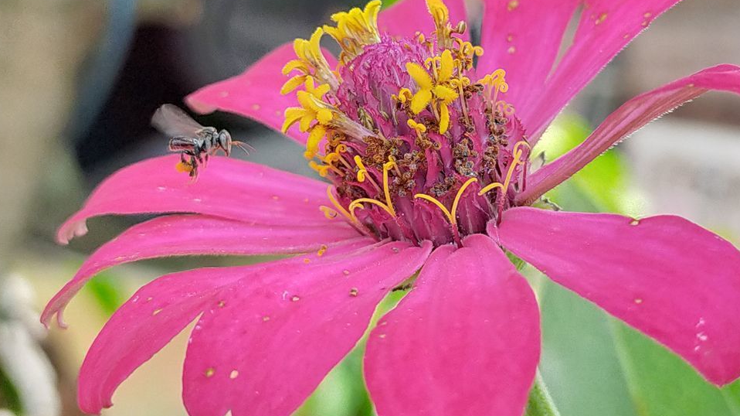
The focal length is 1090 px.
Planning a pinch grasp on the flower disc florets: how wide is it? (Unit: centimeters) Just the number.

1.9

